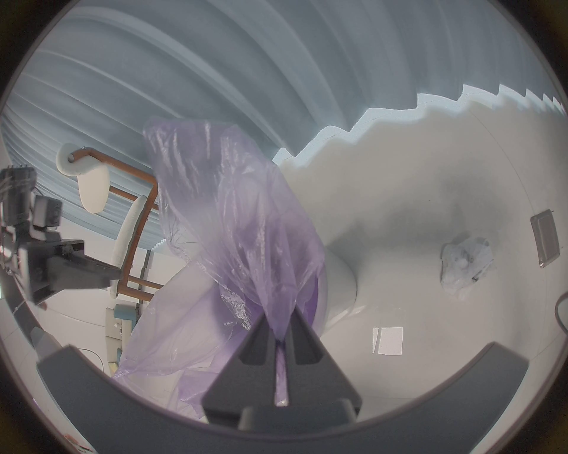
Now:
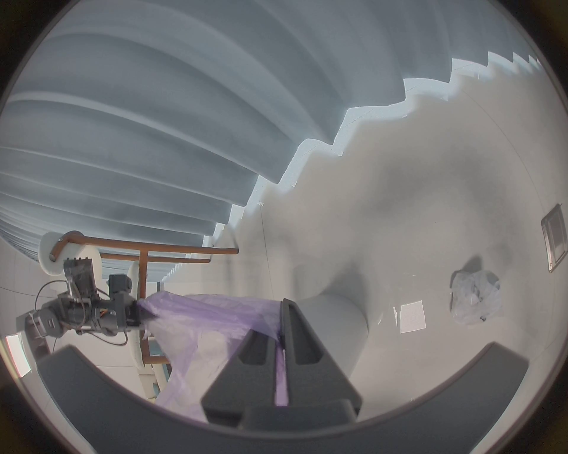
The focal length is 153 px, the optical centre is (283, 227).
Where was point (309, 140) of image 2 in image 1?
[331, 127]
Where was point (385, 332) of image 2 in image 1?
[373, 297]
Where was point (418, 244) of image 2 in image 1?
[412, 215]
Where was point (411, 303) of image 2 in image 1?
[402, 269]
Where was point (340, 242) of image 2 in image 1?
[342, 208]
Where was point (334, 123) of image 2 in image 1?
[355, 114]
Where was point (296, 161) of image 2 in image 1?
[316, 143]
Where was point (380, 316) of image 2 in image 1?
[371, 280]
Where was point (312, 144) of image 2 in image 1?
[333, 131]
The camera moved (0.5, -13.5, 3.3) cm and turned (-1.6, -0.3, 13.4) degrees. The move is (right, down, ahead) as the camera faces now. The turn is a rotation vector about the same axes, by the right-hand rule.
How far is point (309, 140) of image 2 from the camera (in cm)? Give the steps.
In image 1: (331, 127)
Lens distortion: too large to triangulate
Depth ≈ 47.0 cm
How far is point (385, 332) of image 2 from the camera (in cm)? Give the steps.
In image 1: (373, 297)
Lens distortion: too large to triangulate
Depth ≈ 25.7 cm
